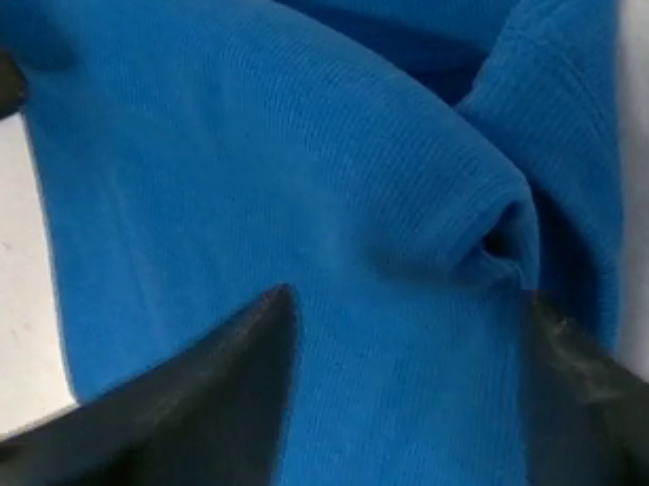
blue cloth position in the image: (252, 123)
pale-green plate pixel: no pale-green plate in view
